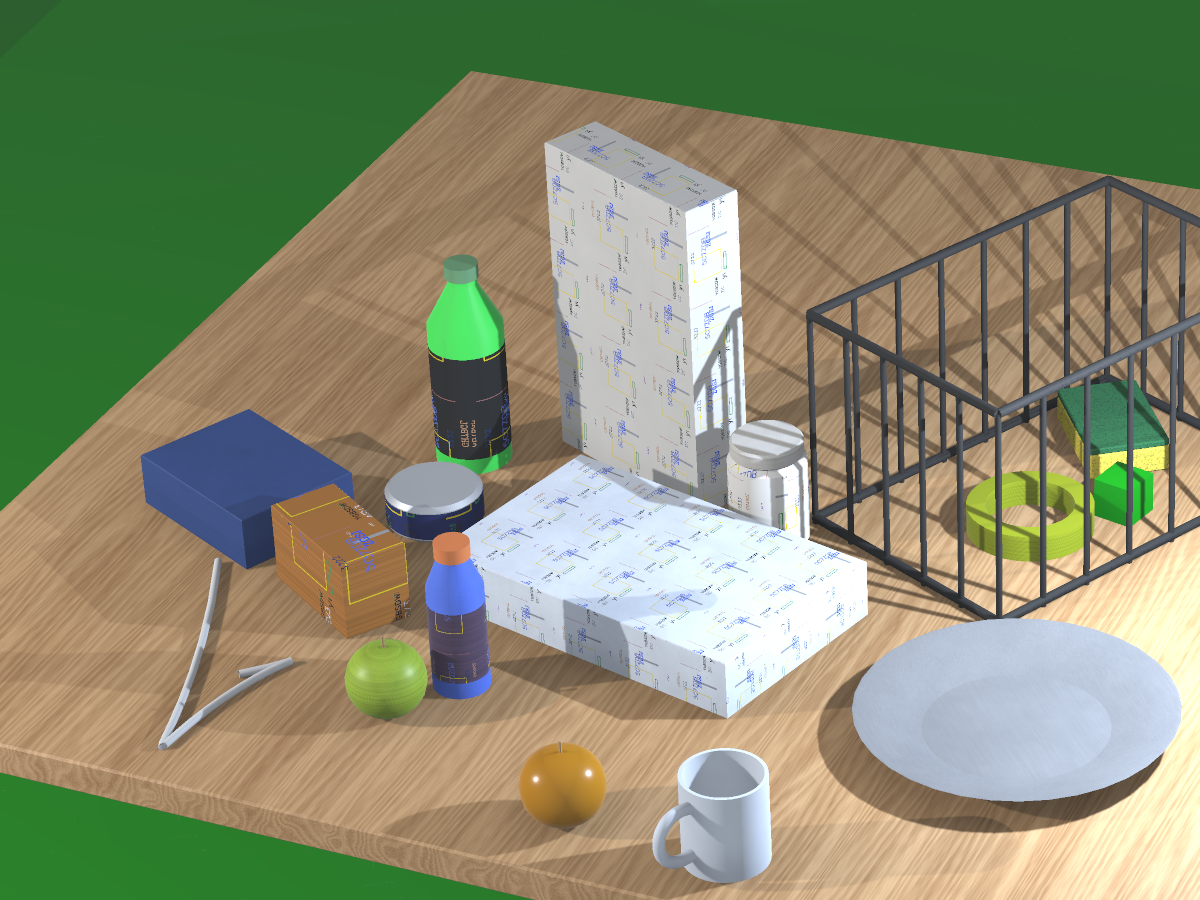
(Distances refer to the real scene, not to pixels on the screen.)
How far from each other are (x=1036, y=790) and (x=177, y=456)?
868 millimetres

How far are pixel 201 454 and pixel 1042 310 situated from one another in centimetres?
80.5

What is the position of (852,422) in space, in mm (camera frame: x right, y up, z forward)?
(224, 24, 4158)

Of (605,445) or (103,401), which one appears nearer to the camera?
(605,445)

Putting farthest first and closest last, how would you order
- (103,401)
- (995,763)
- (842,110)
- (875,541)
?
(842,110) > (103,401) > (875,541) > (995,763)

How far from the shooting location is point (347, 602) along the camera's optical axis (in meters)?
3.88

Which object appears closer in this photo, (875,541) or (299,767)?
(299,767)

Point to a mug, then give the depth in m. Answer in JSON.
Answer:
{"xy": [720, 817], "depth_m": 3.539}

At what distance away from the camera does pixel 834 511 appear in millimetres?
4019

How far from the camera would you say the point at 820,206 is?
177.78 inches

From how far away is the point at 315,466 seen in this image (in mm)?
4041

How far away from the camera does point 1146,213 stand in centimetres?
406.6

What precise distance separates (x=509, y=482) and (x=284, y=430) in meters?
0.23

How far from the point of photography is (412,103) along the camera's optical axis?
6.54m

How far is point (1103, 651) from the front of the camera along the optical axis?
3788mm

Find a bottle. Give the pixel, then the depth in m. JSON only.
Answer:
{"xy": [457, 620], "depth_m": 3.767}

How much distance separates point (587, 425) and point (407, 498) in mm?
193

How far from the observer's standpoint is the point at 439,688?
3810 millimetres

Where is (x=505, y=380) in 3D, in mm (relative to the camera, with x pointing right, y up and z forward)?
(-83, 61, 4092)
